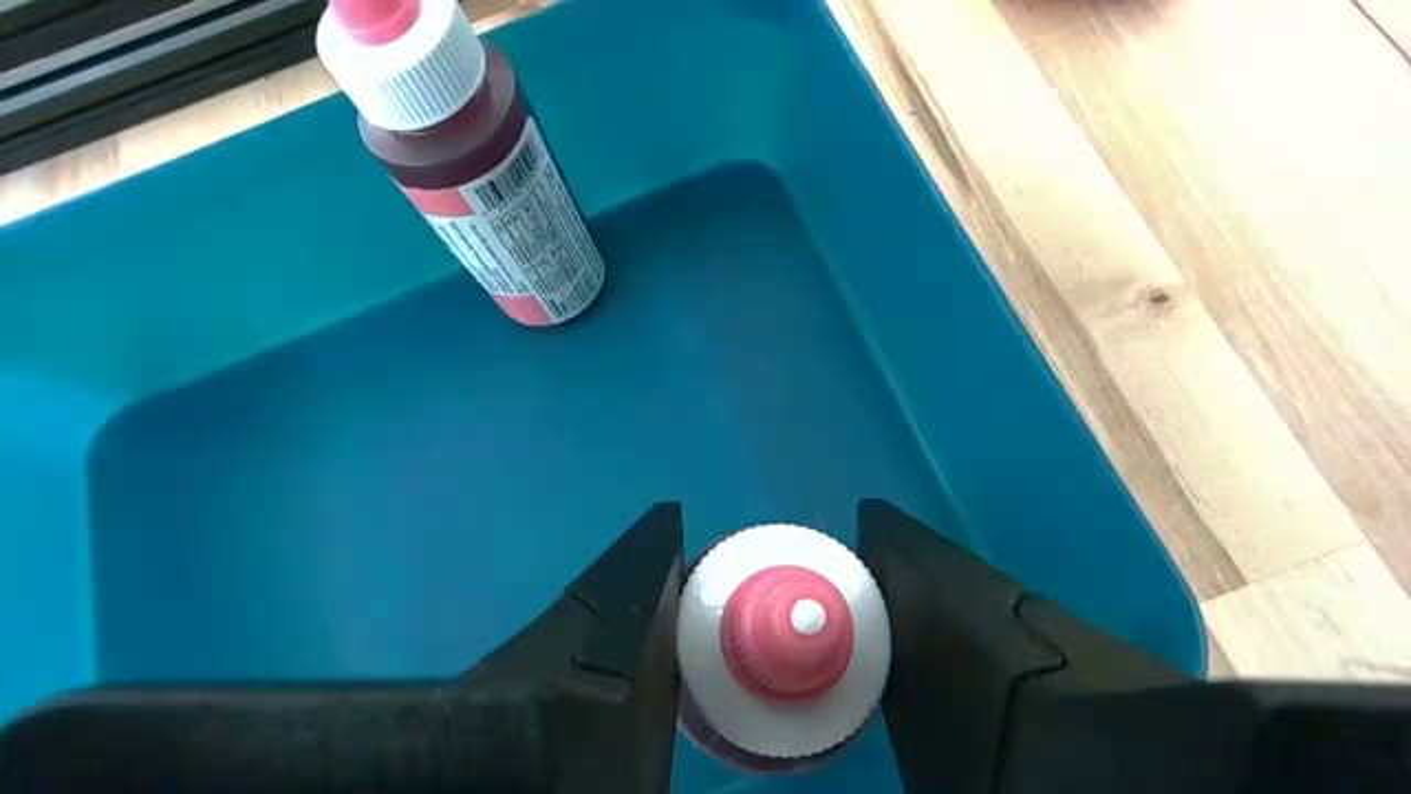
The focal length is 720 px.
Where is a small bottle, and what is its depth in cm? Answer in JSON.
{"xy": [428, 84], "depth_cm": 13.1}
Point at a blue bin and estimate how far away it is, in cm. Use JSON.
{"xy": [325, 466], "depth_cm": 19.7}
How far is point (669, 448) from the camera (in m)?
0.19
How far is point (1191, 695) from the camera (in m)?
0.04
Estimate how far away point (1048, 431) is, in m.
0.13
